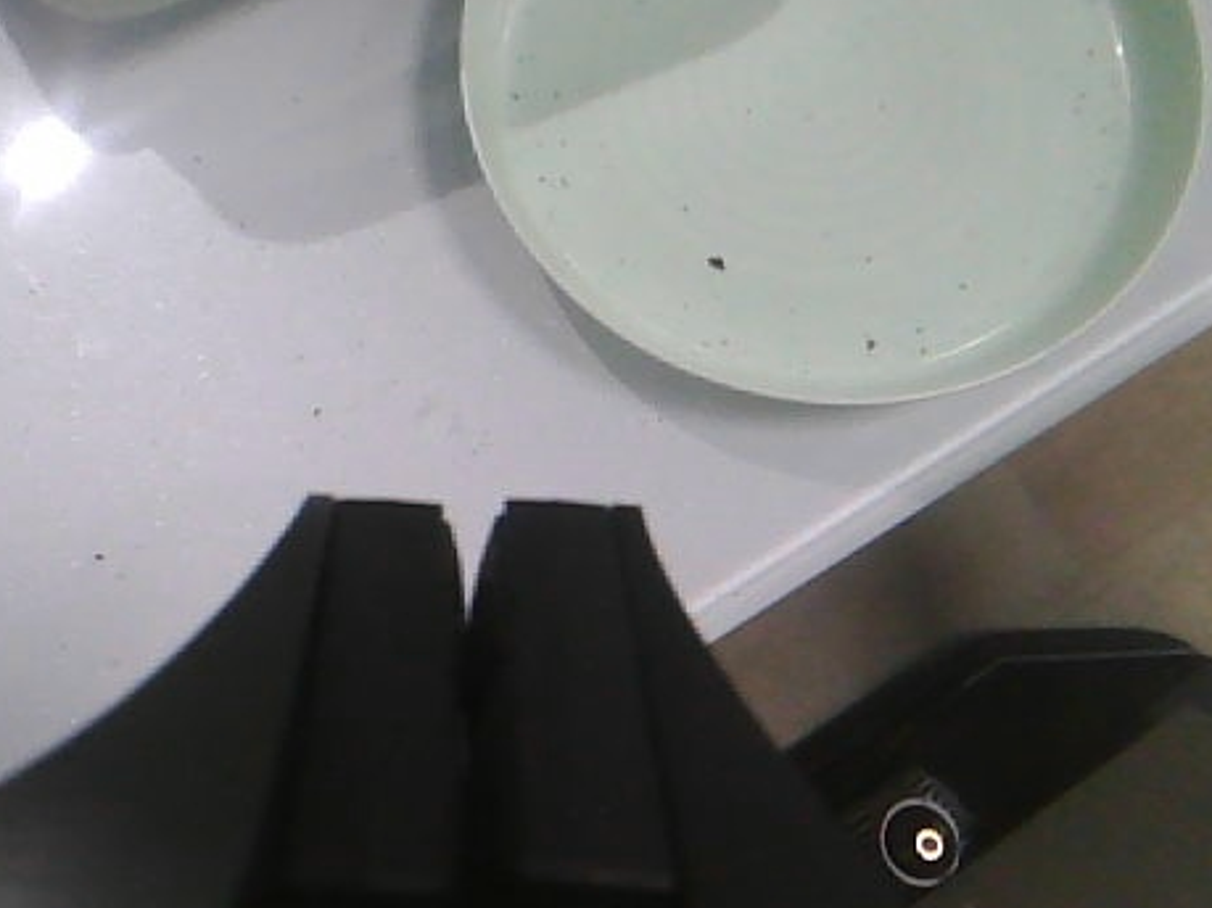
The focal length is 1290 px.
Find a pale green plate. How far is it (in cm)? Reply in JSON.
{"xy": [833, 48], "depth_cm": 34.5}
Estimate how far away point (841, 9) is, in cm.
34.8
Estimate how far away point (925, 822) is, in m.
0.795
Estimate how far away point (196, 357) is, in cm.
33.2
